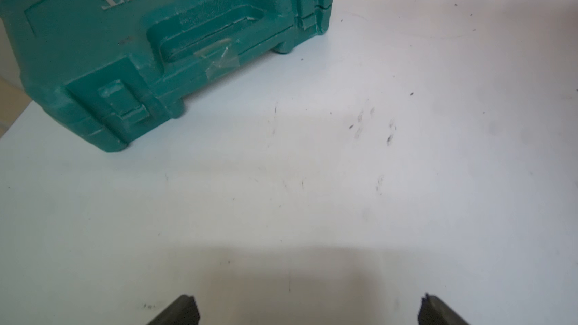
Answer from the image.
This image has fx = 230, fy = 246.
- alignment move for the green tool case located at (119, 44)?
A. left 0.125 meters, then up 0.094 meters
B. left 0.125 meters, then down 0.094 meters
C. right 0.125 meters, then down 0.094 meters
D. right 0.125 meters, then up 0.094 meters
- A. left 0.125 meters, then up 0.094 meters
- Compute the distance along the gripper's forward axis from the finger tips to the green tool case located at (119, 44).
A. 0.036 meters
B. 0.063 meters
C. 0.109 meters
- C. 0.109 meters
